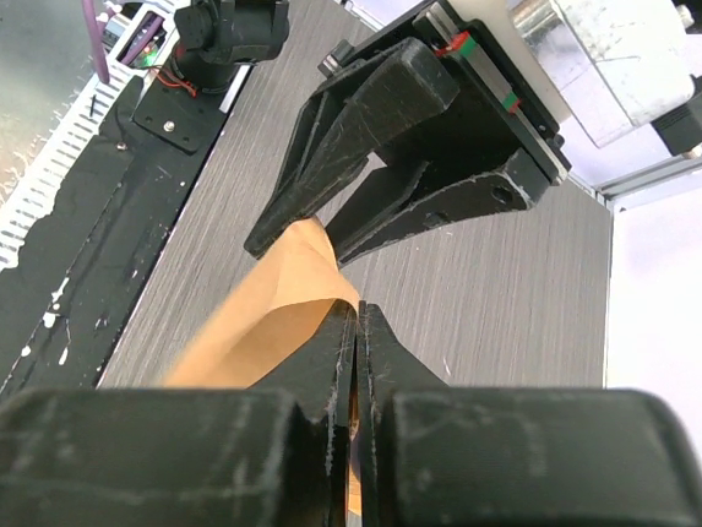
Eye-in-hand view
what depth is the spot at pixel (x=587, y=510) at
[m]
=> 0.029 m
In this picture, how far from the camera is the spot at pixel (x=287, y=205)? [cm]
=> 20.0 cm
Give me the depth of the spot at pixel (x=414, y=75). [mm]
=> 143 mm
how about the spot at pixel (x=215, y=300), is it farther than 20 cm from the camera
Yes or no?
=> Yes
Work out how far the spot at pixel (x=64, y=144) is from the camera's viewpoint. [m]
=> 0.450 m
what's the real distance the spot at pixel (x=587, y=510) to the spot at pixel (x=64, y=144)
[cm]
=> 52.2 cm
